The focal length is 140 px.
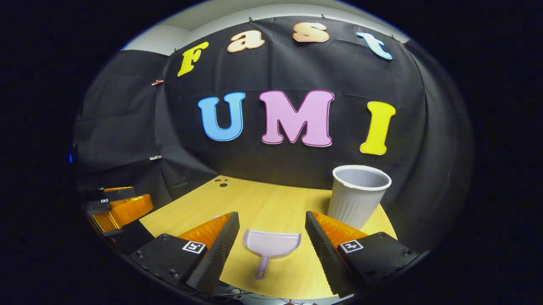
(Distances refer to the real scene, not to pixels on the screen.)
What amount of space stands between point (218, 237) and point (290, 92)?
1.684 ft

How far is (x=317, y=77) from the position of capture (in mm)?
395

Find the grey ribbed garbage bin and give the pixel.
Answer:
[357,195]

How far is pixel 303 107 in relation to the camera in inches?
18.11

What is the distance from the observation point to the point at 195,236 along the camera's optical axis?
7.7 centimetres

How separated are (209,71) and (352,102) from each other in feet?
2.065

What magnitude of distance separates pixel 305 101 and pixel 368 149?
32.7 cm

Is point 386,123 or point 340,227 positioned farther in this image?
point 386,123

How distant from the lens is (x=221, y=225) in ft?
0.344

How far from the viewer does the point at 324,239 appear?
8.1 cm

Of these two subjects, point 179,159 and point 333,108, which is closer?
point 333,108

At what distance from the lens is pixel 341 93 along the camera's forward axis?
39.4 centimetres

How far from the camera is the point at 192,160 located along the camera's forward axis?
0.701 m

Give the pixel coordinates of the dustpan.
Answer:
(270, 245)

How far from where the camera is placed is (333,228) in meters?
0.095

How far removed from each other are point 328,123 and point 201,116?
57.1 cm

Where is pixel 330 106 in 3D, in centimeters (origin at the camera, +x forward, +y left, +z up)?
(43.1, -21.2, 20.2)

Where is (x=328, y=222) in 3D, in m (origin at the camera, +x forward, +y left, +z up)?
(0.106, -0.053, -0.071)
